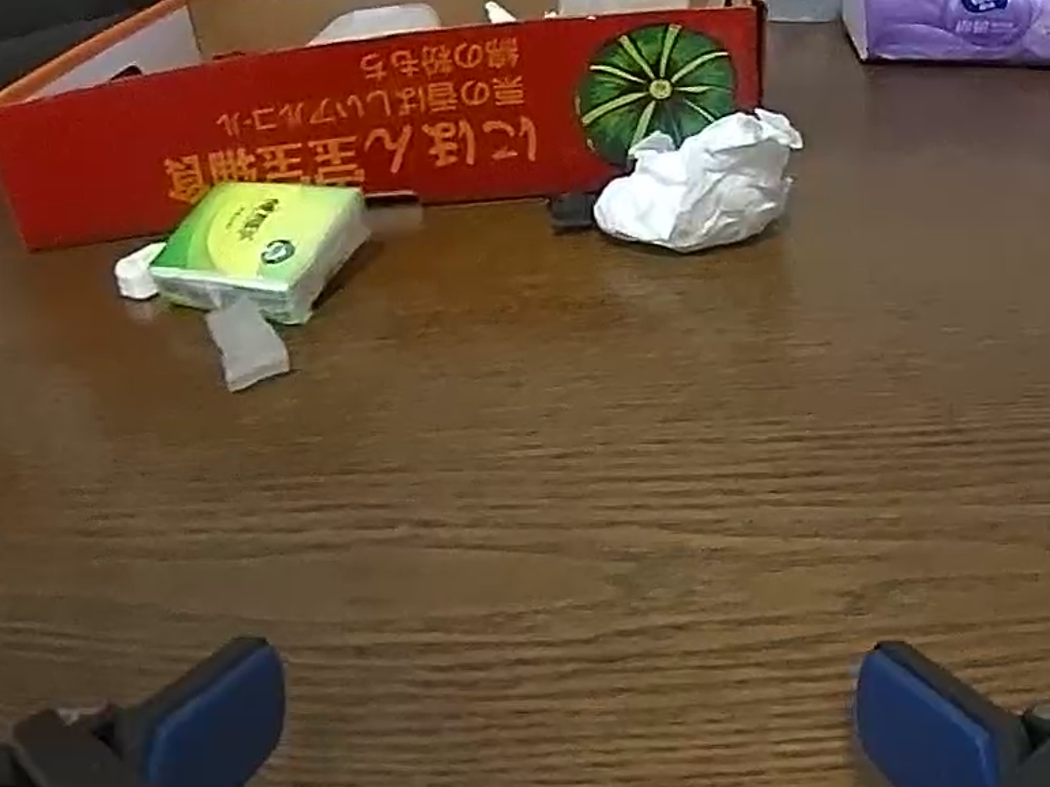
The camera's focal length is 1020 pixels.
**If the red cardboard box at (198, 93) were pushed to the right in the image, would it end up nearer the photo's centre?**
yes

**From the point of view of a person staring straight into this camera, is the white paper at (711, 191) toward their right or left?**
left

